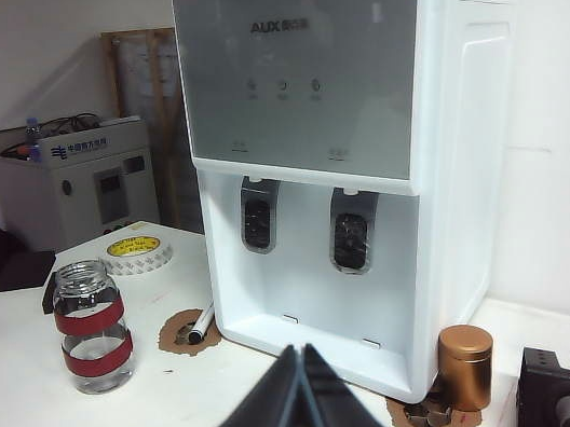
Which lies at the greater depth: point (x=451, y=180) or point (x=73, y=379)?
Point (x=73, y=379)
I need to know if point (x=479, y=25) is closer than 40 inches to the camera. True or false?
True
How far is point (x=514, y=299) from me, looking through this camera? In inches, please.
24.5 inches
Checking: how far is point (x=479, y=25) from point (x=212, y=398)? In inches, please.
16.3 inches
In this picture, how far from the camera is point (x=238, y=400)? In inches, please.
18.7 inches
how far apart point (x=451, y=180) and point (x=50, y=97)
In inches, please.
82.8 inches
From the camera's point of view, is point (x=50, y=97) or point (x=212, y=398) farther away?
Point (x=50, y=97)
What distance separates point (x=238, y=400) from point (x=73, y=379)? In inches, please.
6.6 inches
